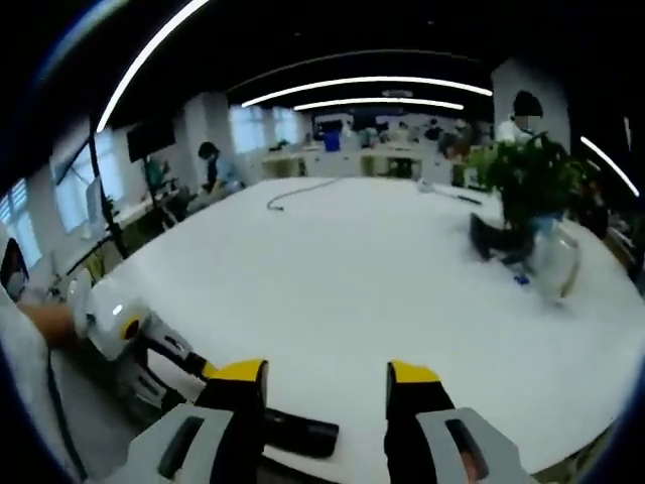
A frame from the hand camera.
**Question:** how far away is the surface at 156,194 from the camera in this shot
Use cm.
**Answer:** roughly 166.2 centimeters

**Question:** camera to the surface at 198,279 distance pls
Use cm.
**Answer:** roughly 40.8 centimeters

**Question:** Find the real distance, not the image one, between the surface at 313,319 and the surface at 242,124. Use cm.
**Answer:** roughly 469.1 centimeters

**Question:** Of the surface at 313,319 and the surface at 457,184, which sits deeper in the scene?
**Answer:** the surface at 457,184

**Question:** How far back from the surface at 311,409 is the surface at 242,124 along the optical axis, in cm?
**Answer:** roughly 337.4 centimeters

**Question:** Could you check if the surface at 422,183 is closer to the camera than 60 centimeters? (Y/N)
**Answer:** N

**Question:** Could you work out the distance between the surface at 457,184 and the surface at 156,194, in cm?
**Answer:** roughly 346.4 centimeters

